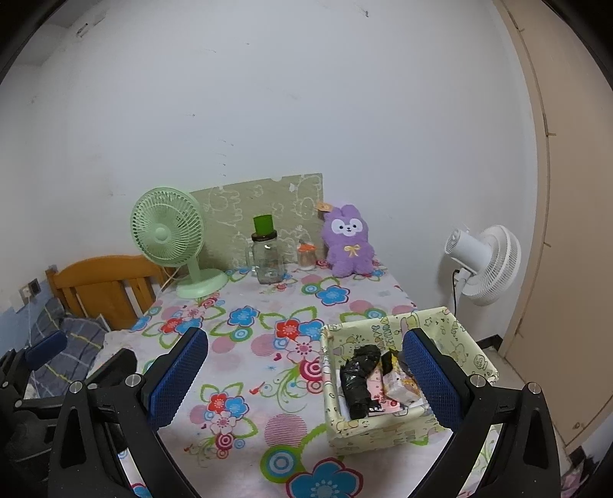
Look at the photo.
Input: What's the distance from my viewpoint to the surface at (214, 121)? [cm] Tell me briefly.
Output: In this image, the depth of the surface at (214, 121) is roughly 59.7 cm.
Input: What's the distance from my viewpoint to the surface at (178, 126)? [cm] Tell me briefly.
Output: In this image, the depth of the surface at (178, 126) is roughly 58.8 cm.
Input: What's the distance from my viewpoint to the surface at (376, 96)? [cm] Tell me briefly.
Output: In this image, the depth of the surface at (376, 96) is roughly 58.6 cm.
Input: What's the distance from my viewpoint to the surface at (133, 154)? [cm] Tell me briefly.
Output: In this image, the depth of the surface at (133, 154) is roughly 60.1 cm.
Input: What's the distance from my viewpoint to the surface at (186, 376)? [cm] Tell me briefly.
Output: In this image, the depth of the surface at (186, 376) is roughly 8.2 cm.
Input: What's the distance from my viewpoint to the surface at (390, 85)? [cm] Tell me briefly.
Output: In this image, the depth of the surface at (390, 85) is roughly 56.7 cm.
